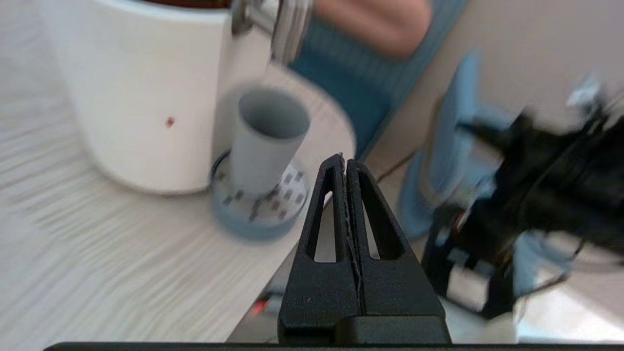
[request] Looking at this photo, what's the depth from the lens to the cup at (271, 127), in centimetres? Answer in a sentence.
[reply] The cup at (271, 127) has a depth from the camera of 35.8 centimetres.
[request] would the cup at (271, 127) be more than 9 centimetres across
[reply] nope
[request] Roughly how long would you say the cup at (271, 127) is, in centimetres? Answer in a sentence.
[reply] Measured end to end, the cup at (271, 127) is approximately 11.8 centimetres.
